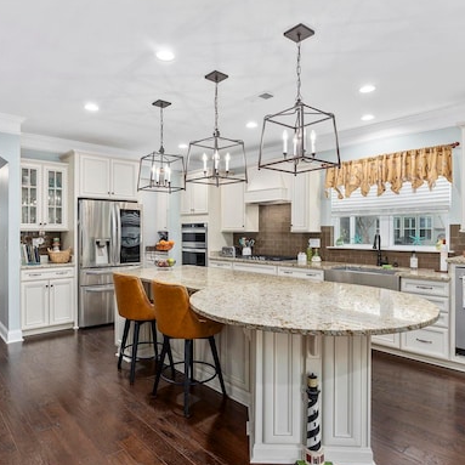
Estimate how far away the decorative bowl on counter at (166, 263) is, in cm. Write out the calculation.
Endpoints: (154, 263), (176, 263)
Physical size ≈ 23.9 cm
Apparent size = 176 − 154 = 22 px
Focal length ≈ 380 px
Depth = focal length × physical size / apparent size = 380 × 23.9 / 22 = 412.8 cm
